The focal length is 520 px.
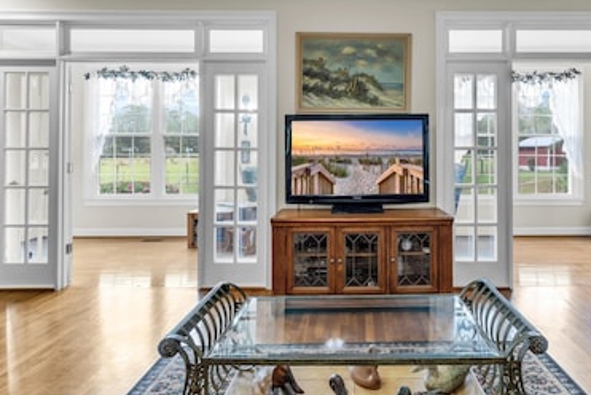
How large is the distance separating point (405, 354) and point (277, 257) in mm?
2200

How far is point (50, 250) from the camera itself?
4.70m

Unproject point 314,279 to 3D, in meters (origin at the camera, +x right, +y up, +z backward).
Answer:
(0.16, -0.60, -3.98)

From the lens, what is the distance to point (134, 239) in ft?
24.0

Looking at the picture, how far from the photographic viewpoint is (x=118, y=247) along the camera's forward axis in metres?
6.75

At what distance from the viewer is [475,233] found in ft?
14.2

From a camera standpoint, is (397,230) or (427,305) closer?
(427,305)

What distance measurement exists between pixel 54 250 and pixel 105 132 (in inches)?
127

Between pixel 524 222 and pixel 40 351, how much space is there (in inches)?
226

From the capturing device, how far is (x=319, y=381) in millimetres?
2252

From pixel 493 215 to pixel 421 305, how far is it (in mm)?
2052

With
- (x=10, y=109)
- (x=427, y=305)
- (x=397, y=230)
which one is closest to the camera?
(x=427, y=305)

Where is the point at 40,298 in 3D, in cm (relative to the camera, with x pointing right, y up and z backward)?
(-198, -78, -447)

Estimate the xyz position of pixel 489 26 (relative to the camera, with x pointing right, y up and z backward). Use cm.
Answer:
(164, 145, -417)

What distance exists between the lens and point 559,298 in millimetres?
3956

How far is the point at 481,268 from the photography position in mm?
4281

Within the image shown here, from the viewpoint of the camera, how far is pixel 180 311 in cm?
402

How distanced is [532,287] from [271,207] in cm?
231

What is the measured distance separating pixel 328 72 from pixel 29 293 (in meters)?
3.04

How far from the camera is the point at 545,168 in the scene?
6.83 metres

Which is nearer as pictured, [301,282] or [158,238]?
[301,282]

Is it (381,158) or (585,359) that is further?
(381,158)

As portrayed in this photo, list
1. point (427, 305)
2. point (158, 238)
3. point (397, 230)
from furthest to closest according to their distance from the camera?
point (158, 238) > point (397, 230) > point (427, 305)
